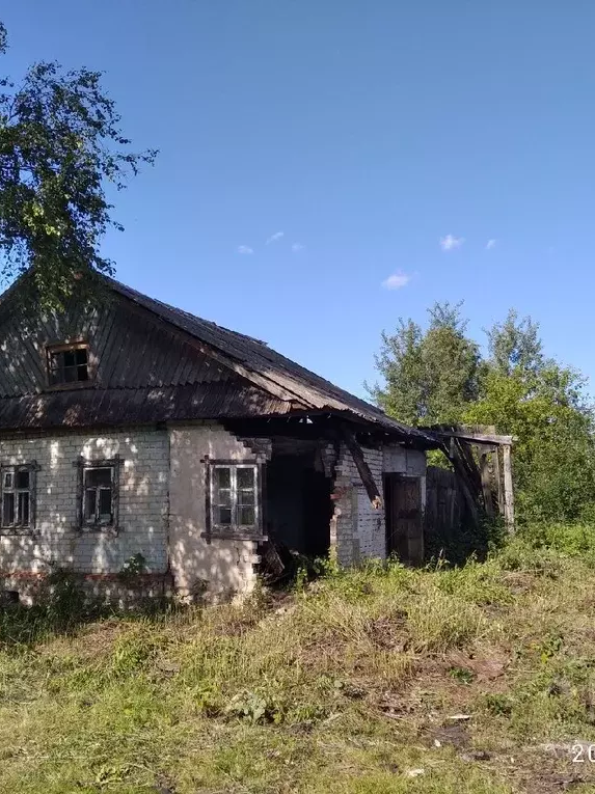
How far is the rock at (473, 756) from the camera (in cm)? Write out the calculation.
Opposite edges: (460, 754), (491, 757)
Physical span ≈ 24.2 cm
Span in pixels = √((491 - 460)² + (757 - 754)²) = 31 px
Focal length ≈ 740 px
Distance = focal length × physical span / span in pixels = 740 × 24.2 / 31 = 577.7 cm
